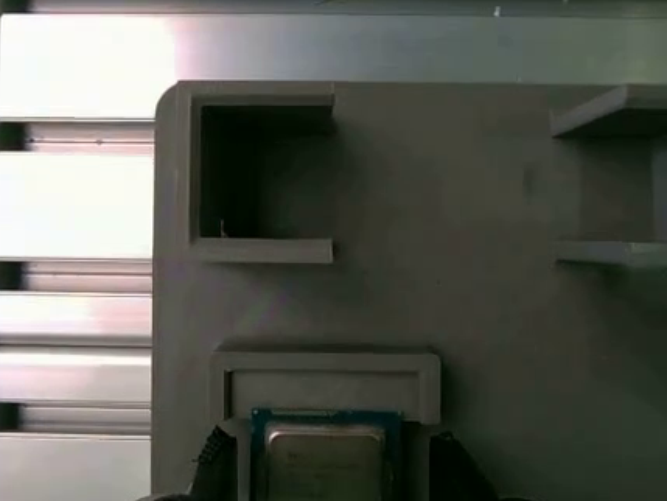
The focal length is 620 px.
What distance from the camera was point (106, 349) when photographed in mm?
173

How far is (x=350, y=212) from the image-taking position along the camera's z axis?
167 mm

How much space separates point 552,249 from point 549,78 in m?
0.05

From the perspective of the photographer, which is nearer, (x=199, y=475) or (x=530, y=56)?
(x=199, y=475)

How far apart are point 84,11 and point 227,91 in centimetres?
7.6

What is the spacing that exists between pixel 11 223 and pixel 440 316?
12.3cm

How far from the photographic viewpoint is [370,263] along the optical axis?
168 mm

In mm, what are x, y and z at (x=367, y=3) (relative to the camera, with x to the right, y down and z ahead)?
(10, -71, 174)

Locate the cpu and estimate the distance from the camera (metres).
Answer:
(322, 487), 0.155 metres

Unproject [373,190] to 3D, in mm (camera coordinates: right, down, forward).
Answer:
(11, -16, 167)

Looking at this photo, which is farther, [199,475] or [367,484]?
[367,484]

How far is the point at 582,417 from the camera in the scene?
171 mm

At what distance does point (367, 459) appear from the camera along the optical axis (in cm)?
15.5

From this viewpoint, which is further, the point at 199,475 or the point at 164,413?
the point at 164,413

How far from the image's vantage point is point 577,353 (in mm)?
171

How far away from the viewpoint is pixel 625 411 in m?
0.17

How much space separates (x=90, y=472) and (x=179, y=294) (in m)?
0.06

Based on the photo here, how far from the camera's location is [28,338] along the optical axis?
6.78 inches
